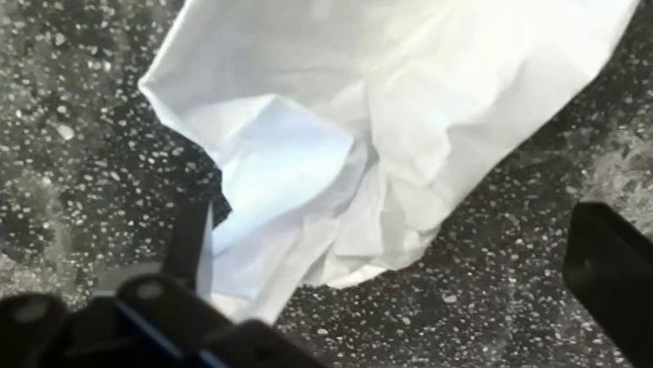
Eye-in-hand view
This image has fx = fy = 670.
Operator: does the camera sit more than 9 in from point x=332, y=360
[1] No [2] Yes
Robot: [2] Yes
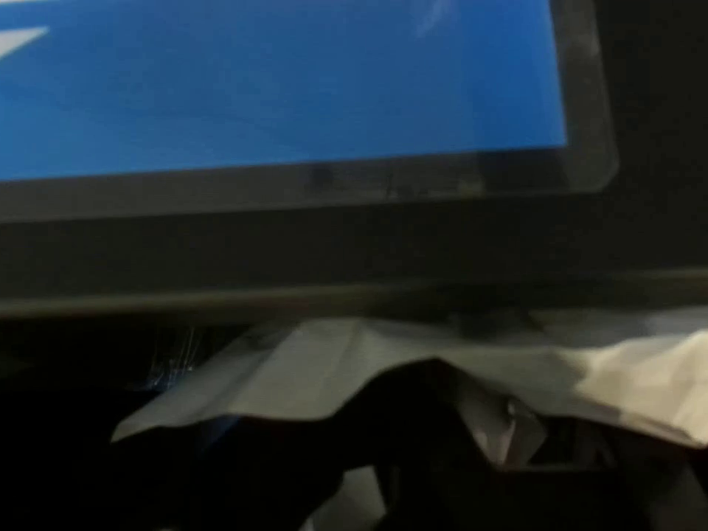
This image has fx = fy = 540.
Operator: does the camera sit more than 2.5 in from point x=637, y=44
[1] Yes [2] No
Robot: [1] Yes
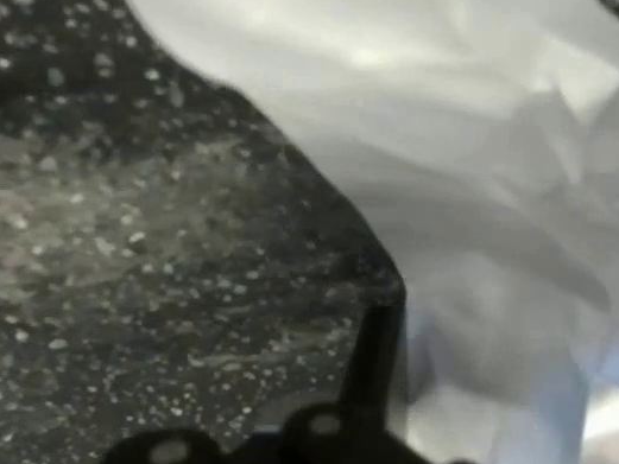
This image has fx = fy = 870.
Operator: does the camera sit more than 11 in from the crumpled white paper scrap @ x=532, y=141
[1] Yes [2] No
Robot: [2] No
